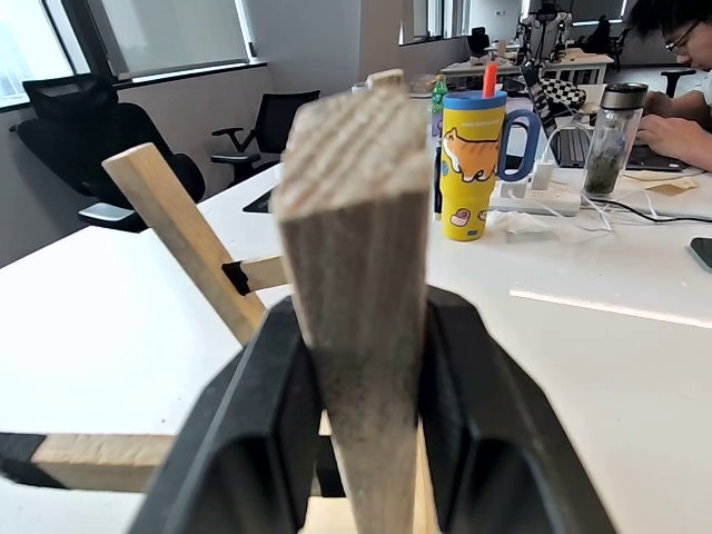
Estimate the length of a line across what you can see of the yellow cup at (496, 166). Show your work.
Physical size ~ 13.6 cm
Edges: (440, 164), (531, 168)
Size in the image = sqrt((531 - 440)**2 + (168 - 164)**2) = 91 px
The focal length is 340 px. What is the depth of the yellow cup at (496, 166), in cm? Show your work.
Distance from the camera = focal length * physical size / size in the image = 340 * 13.6 / 91 = 50.8 cm
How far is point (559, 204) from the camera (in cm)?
58.8
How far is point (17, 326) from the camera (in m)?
0.47
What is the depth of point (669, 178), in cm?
67.9
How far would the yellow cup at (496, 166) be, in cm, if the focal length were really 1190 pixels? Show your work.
Distance from the camera = focal length * physical size / size in the image = 1190 * 13.6 / 91 = 177.8 cm
